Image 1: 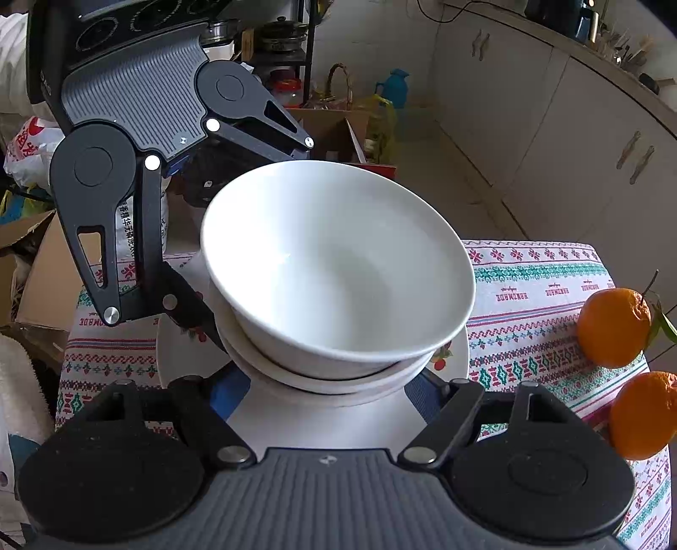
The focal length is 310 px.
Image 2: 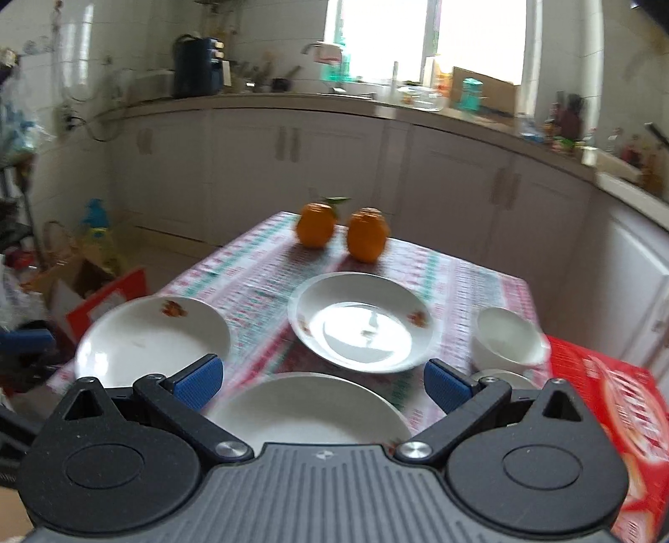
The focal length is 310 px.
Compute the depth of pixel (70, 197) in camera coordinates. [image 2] That's 1232 mm.
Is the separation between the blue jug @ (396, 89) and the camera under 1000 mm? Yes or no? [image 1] no
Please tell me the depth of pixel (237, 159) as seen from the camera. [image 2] 1250 mm or so.
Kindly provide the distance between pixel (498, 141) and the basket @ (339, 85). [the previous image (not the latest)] 782 mm
